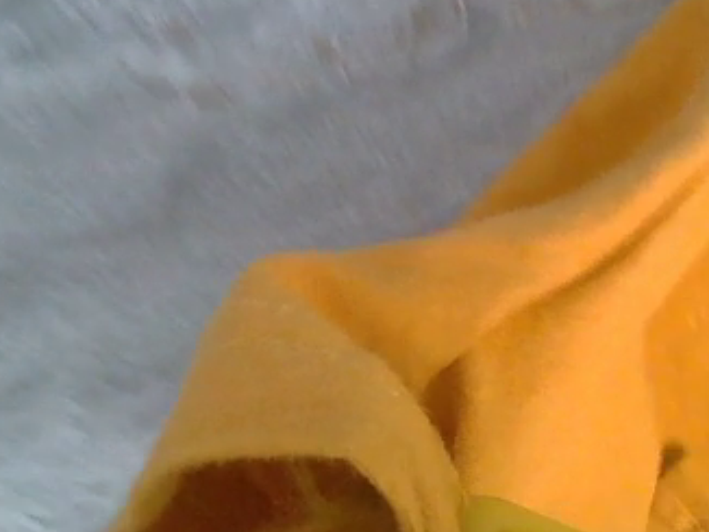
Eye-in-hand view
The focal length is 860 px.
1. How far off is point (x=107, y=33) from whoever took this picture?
Roughly 23.8 cm from the viewpoint.
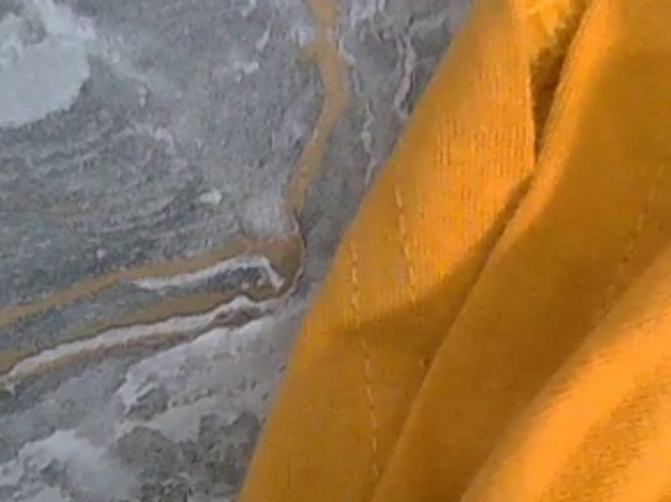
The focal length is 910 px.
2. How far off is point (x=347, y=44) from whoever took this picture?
Roughly 10.4 cm from the viewpoint.
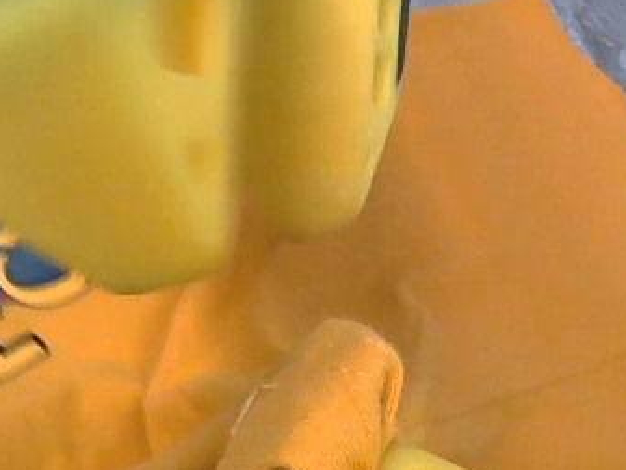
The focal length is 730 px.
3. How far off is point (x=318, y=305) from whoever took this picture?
Roughly 30.9 cm from the viewpoint.
